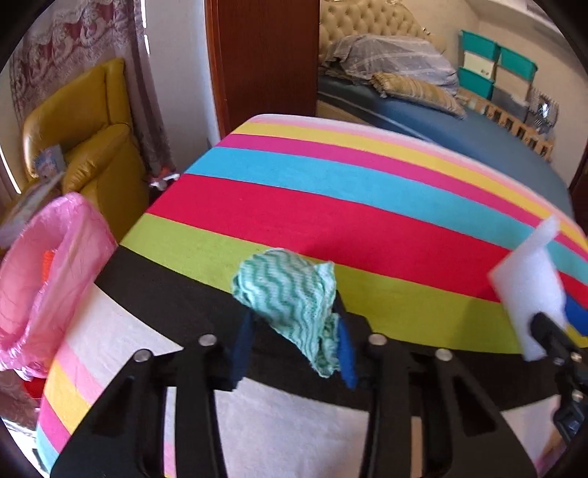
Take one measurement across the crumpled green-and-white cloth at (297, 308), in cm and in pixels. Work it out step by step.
Real size ≈ 4.0 cm
Endpoints: (276, 331), (334, 268)
Apparent size = √((334 − 276)² + (331 − 268)²) = 86 px
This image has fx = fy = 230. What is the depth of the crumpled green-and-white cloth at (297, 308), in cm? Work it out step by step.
Depth = focal length × real size ÷ apparent size = 230 × 4.0 ÷ 86 = 10.7 cm
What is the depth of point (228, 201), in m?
0.193
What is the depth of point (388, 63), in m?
1.080
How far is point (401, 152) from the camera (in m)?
0.251
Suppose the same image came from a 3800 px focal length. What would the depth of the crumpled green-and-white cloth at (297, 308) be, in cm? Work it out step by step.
Depth = focal length × real size ÷ apparent size = 3800 × 4.0 ÷ 86 = 176.7 cm
